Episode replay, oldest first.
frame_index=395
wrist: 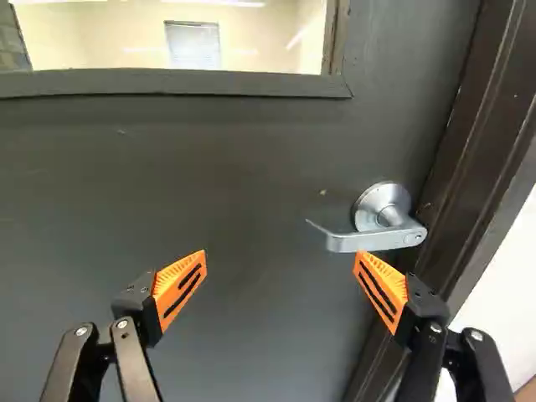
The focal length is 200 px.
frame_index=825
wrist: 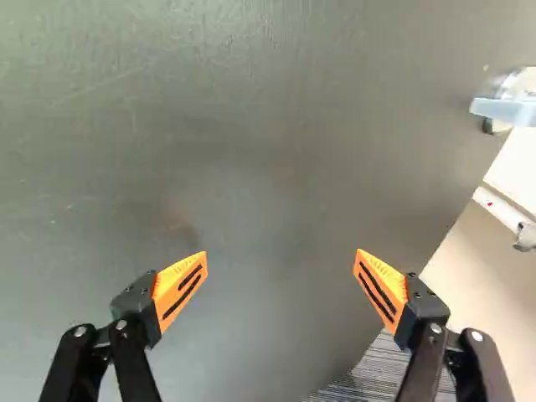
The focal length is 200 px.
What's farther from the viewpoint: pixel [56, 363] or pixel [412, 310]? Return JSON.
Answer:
{"value": "pixel [412, 310]"}
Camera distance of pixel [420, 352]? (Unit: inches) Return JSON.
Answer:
{"value_in": 3.6}
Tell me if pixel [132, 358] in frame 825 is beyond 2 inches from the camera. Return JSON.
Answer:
{"value": true}
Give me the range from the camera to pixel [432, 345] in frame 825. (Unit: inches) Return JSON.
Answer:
{"value_in": 3.7}
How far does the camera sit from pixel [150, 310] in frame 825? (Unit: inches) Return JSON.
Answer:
{"value_in": 4.4}
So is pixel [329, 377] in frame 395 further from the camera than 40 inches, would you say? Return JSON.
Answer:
{"value": false}
